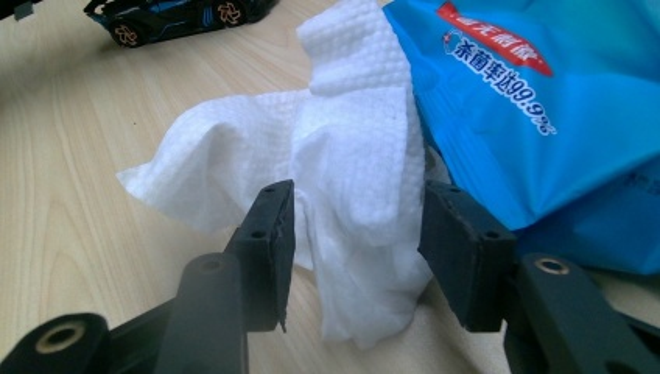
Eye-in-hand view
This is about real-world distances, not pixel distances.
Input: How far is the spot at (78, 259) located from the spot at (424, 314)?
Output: approximately 6.2 inches
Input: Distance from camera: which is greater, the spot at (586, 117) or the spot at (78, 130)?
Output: the spot at (78, 130)
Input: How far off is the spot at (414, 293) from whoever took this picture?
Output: approximately 3.7 inches
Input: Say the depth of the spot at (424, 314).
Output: approximately 4.4 inches
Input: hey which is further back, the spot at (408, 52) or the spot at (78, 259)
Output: the spot at (78, 259)
